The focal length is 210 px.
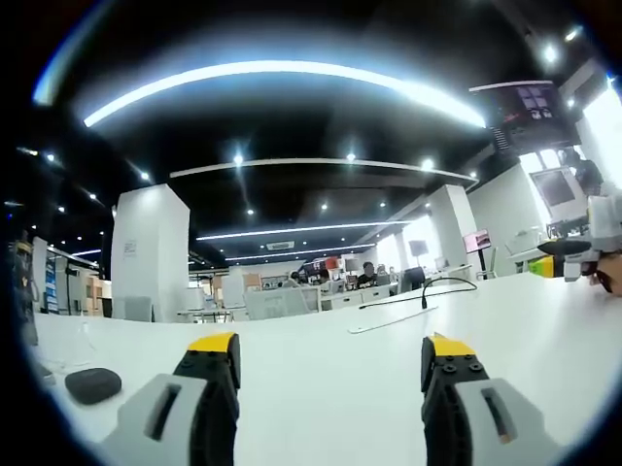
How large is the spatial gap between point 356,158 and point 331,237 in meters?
3.17

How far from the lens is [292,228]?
18.105 ft

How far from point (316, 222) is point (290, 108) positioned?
12.461ft

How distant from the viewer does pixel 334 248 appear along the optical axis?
5981 mm

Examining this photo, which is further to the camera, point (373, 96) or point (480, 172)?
point (480, 172)

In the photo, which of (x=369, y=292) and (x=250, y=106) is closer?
(x=250, y=106)

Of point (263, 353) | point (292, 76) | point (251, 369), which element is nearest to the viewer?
point (251, 369)

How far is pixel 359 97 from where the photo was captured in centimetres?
202.2

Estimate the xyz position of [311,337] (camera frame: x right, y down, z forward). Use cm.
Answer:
(-3.9, 27.0, 51.3)

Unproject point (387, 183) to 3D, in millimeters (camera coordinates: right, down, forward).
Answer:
(1327, -1173, 4180)

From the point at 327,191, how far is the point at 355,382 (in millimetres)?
4114

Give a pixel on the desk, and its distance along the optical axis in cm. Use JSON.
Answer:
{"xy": [322, 380], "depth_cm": 24.6}

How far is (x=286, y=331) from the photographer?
0.63 m

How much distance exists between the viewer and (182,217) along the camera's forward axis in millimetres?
2769

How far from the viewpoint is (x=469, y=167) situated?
139.65 inches

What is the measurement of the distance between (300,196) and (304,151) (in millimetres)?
1383

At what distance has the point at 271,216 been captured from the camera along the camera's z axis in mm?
4844

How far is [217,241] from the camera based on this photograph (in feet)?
16.75
